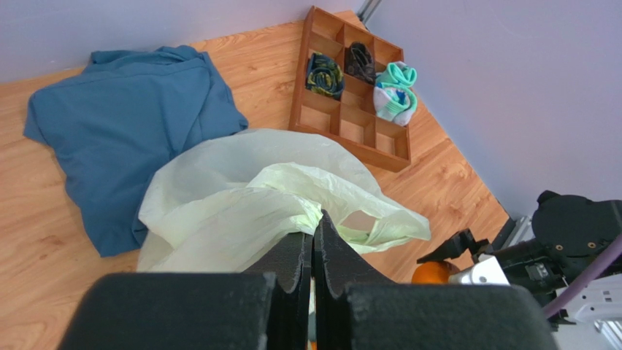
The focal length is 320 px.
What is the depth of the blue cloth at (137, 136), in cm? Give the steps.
Actual size ≈ 28.3 cm
Endpoints: (66, 182), (223, 81)
Apparent size = √((223 - 66)² + (182 - 81)²) = 187 px
Depth = focal length · actual size / apparent size = 320 · 28.3 / 187 = 48.4 cm
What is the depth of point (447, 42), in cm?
78.5
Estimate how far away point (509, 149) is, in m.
0.790
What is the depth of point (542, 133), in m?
0.725
